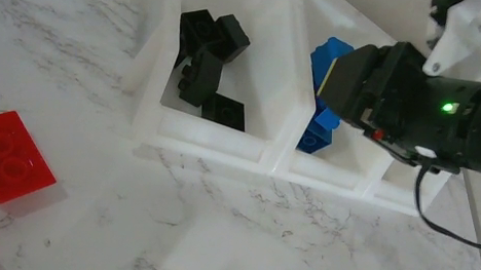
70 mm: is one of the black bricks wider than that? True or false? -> false
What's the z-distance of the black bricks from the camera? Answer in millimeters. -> 324
